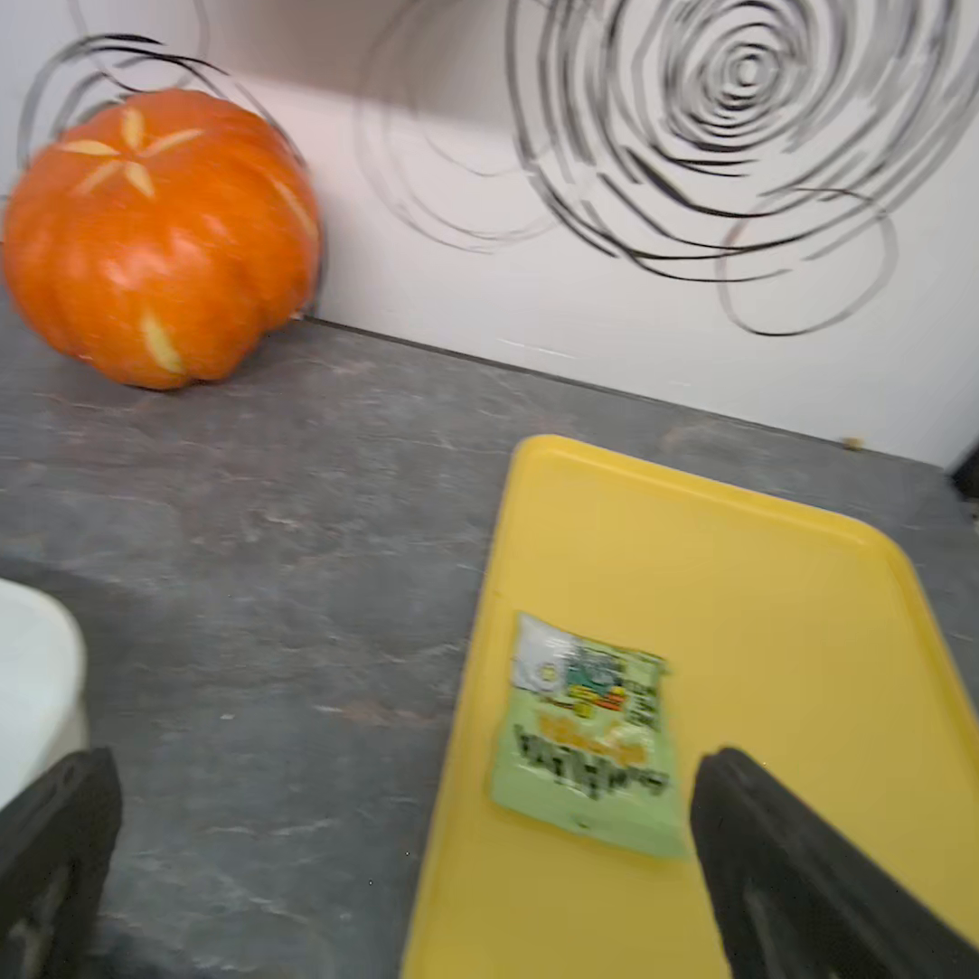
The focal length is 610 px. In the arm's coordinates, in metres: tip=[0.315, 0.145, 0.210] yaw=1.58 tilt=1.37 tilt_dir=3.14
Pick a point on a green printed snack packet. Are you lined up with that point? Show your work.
Green printed snack packet: at (588, 729)
Going straight down, the gripper lands: below the image
Error right in the image: about 0.104 m
Error up in the image: about 0.113 m
Image right, in the arm's axes = (cos(yaw), sin(yaw)) = (cos(1.58), sin(1.58)) = (-0.009, 1.000)
Image up, in the arm's axes = (-sin(yaw), cos(yaw)) = (-1.000, -0.009)
Move = error right * image right + error up * image up = 0.104 * (-0.009, 1.000) + 0.113 * (-1.000, -0.009) = (-0.114, 0.103) m
Goal = tip + move = (0.315, 0.145) + (-0.114, 0.103) = (0.201, 0.248) m
Distance to move = sqrt((-0.114)^2 + 0.103^2) = 0.154 m
Lined up (within 0.02 m)? 0.154 >= 0.02, so no
